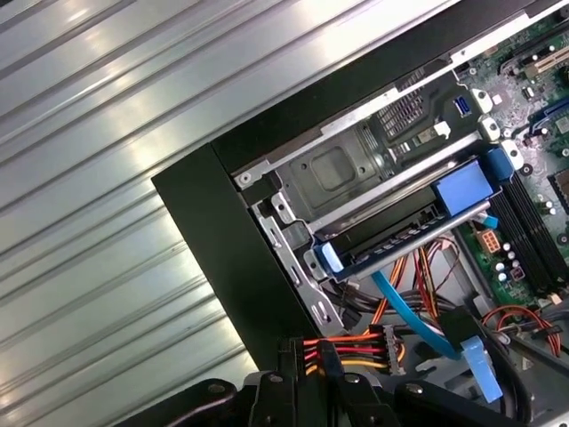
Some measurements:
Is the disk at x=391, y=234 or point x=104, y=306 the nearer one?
The disk at x=391, y=234 is the nearer one.

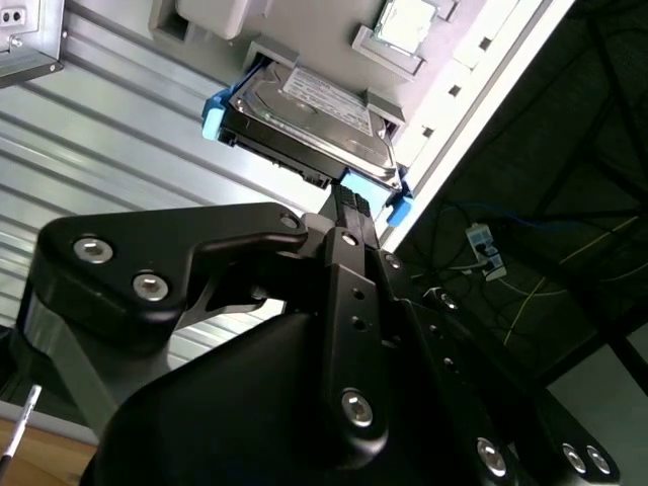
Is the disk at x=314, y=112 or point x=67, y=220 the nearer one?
Point x=67, y=220 is the nearer one.

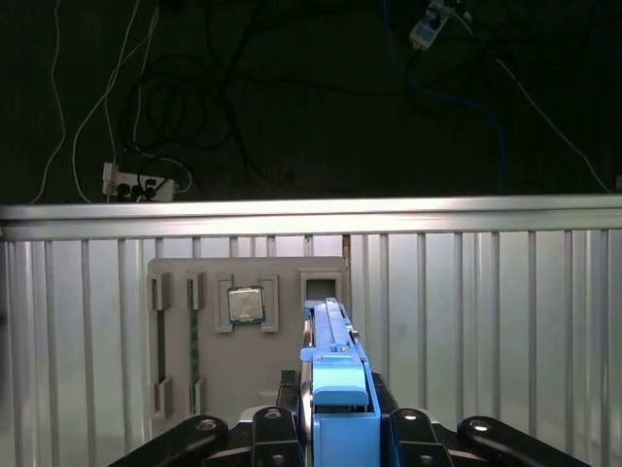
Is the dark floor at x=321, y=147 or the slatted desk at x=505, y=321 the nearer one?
The slatted desk is the nearer one.

